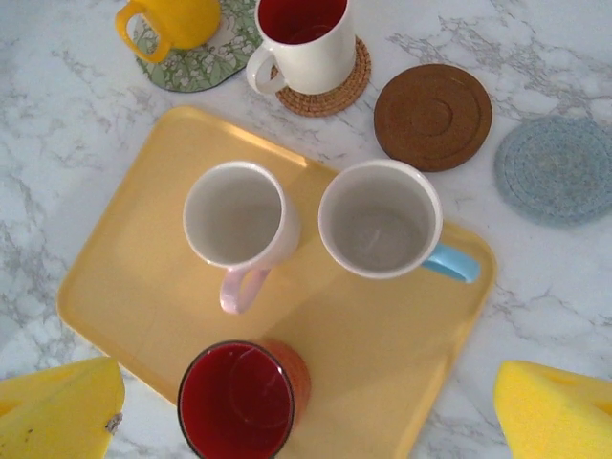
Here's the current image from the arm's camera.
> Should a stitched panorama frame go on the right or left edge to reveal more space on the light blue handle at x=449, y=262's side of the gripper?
Right.
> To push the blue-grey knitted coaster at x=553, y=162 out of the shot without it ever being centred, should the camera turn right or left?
Left.
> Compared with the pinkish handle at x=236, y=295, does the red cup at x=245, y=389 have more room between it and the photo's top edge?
Yes.
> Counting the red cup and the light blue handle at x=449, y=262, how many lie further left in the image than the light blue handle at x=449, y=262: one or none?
One.
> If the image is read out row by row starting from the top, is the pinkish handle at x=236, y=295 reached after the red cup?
No.
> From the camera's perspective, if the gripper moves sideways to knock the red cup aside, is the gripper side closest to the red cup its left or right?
Left.
